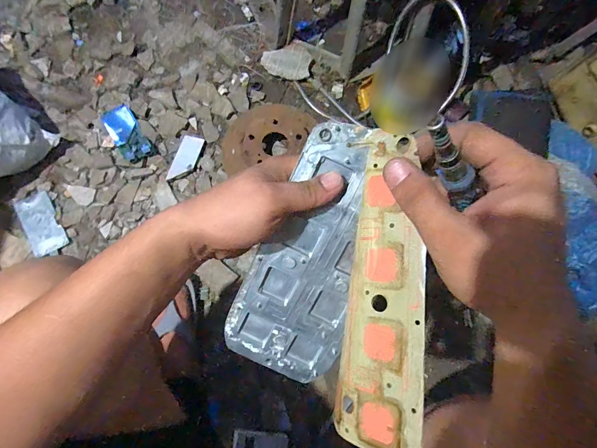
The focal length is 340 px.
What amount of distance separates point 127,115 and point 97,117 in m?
0.085

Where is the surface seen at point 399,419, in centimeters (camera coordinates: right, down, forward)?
(5.9, 11.5, 19.8)

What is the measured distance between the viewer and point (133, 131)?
31.55 inches

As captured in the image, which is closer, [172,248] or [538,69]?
[172,248]

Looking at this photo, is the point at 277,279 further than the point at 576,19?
No

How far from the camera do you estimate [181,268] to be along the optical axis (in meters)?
0.239

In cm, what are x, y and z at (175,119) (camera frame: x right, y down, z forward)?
(-30.7, -25.8, 83.4)

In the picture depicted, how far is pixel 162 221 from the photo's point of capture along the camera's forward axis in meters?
0.224

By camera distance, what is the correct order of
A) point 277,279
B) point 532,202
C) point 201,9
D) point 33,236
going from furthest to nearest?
point 201,9, point 33,236, point 277,279, point 532,202

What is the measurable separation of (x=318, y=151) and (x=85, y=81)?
888mm

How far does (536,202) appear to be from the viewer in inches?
6.82

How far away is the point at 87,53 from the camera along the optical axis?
868mm

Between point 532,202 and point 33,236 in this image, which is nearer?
point 532,202

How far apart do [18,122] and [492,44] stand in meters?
1.126

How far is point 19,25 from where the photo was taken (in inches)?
34.53

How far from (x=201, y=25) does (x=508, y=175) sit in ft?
3.215

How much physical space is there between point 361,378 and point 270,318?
0.097 m

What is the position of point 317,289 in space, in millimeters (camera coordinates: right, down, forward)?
(15, 53, 273)

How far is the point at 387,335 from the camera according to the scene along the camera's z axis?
20.9cm

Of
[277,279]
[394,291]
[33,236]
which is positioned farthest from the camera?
[33,236]

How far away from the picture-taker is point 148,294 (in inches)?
8.97

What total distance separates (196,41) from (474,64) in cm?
73.3

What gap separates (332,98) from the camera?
2.849 feet
